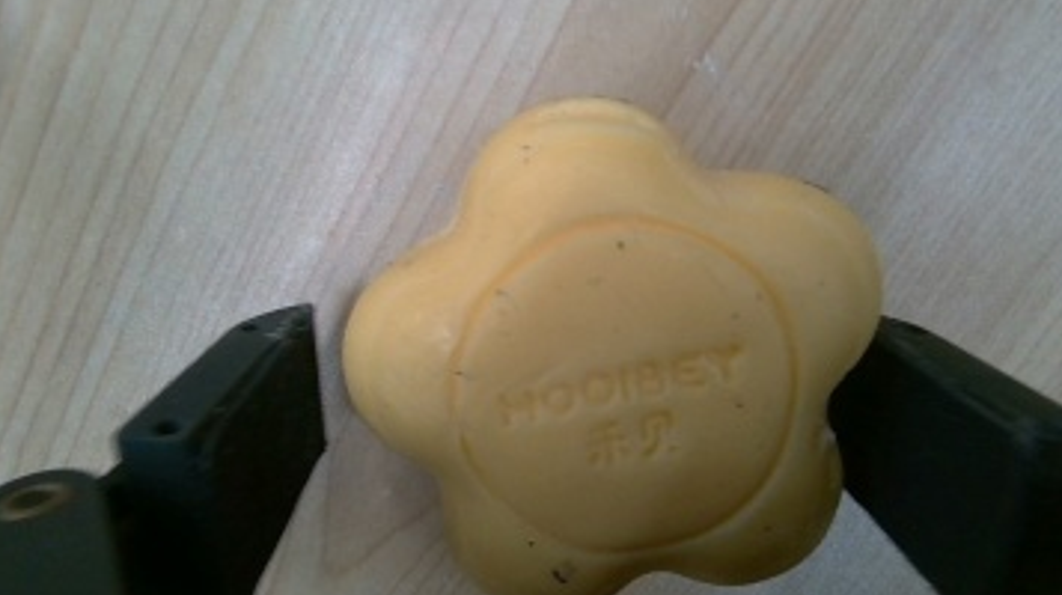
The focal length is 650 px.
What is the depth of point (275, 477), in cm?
7.4
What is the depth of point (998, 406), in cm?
6.1
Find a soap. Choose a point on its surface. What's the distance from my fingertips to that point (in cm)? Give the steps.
Where the fingertips would meet: at (560, 345), depth ≈ 11.2 cm
Soap: at (605, 343), depth ≈ 5.9 cm
Ahead = object depth - fingertip depth = 5.9 - 11.2 = -5.3 cm
Right of the fingertips ≈ 0.0 cm
Down from the fingertips ≈ -0.1 cm
Straight-line distance = √(ahead² + right² + down²) = √((-5.3)² + 0.0² + (-0.1)²) = 5.3 cm
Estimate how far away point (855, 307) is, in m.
0.064
